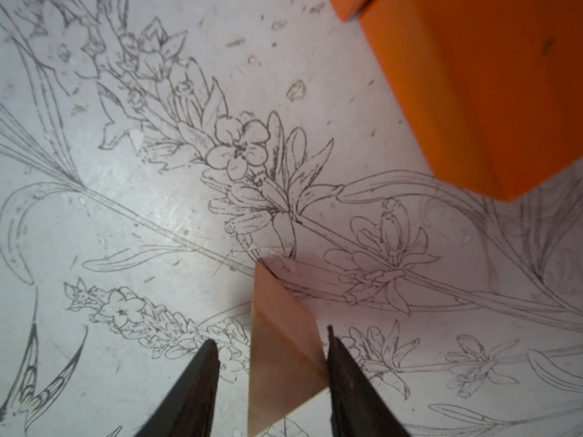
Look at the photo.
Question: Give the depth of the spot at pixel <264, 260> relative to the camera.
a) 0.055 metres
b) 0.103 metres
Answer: b) 0.103 metres

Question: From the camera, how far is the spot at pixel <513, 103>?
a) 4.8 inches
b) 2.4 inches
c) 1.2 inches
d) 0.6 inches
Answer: b) 2.4 inches

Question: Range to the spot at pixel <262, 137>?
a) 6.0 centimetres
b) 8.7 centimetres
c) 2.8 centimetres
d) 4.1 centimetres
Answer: b) 8.7 centimetres

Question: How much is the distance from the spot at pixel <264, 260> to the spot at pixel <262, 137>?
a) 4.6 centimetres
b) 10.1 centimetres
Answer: a) 4.6 centimetres

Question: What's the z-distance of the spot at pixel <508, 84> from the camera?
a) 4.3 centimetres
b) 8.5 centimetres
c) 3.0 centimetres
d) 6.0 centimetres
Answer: d) 6.0 centimetres

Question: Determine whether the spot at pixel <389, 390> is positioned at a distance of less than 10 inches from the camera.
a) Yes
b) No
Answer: a) Yes

